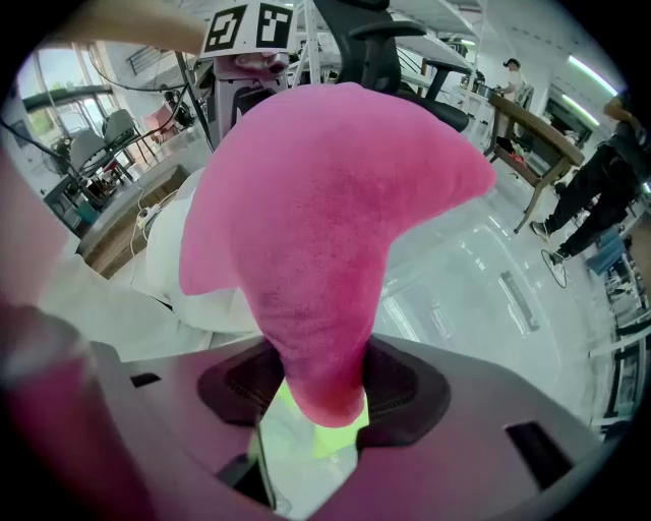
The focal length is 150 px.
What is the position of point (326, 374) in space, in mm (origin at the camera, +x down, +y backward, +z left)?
(64, -71, -2)

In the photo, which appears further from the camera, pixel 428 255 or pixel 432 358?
pixel 428 255

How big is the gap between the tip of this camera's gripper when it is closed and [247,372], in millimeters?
57

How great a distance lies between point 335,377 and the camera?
0.233 feet

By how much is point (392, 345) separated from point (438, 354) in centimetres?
2.3

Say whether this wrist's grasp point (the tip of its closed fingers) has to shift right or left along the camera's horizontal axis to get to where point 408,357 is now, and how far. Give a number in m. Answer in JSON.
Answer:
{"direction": "right", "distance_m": 0.044}

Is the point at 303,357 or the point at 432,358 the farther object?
the point at 303,357

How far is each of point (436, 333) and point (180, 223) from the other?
0.960 m

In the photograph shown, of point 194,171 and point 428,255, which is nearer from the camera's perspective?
point 428,255

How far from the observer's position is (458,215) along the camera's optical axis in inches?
26.41

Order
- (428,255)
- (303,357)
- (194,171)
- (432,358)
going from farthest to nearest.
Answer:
(194,171)
(428,255)
(303,357)
(432,358)

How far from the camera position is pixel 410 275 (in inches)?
20.33

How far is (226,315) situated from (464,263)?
0.854 metres

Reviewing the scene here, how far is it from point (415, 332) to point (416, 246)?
34.0 cm

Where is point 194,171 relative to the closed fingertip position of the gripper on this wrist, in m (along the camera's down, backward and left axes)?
(-0.803, -0.923, 1.127)

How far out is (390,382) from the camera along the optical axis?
2.31 inches

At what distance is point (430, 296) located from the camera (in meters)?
0.464

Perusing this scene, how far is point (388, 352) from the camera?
63 mm

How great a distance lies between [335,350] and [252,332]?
26.8cm

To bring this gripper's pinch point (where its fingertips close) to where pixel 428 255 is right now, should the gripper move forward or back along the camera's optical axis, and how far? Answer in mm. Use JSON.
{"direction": "forward", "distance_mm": 447}

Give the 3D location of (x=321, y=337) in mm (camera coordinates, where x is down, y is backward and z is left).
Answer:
(39, -69, 0)

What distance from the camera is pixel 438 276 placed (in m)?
0.504

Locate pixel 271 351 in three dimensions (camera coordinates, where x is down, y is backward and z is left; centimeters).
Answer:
(5.1, -7.2, 2.7)

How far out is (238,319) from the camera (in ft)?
0.887

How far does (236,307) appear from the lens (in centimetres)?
27.3

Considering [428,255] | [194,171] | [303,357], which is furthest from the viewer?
[194,171]

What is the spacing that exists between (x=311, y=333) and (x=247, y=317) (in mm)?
255
